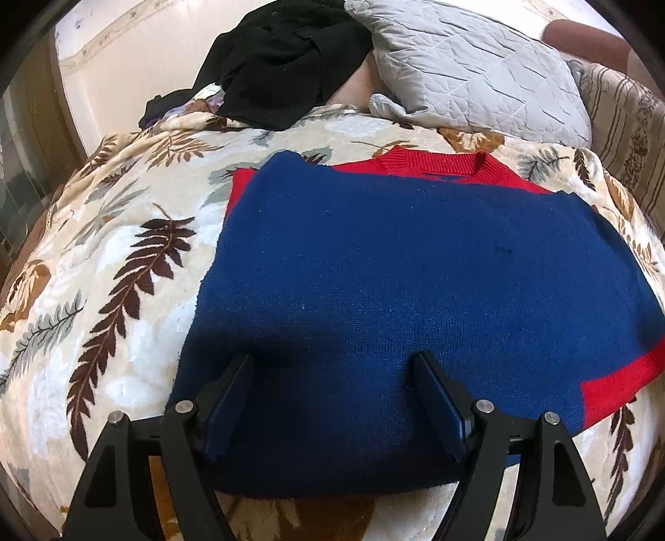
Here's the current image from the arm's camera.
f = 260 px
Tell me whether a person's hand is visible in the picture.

No, none is visible.

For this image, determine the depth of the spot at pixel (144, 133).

~17.0 inches.

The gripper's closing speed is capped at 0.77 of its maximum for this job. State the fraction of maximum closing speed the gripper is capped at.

0.77 of maximum

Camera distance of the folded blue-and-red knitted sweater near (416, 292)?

~4.7 inches.

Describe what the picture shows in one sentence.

Two black gripper fingers reach toward a blue and red knitted garment lying on a leaf-patterned bedspread, with pillows and a dark cloth behind it.

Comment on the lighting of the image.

The scene is lit well enough to see the fabrics clearly, with brighter areas toward the back.

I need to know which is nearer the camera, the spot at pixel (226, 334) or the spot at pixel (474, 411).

The spot at pixel (474, 411).

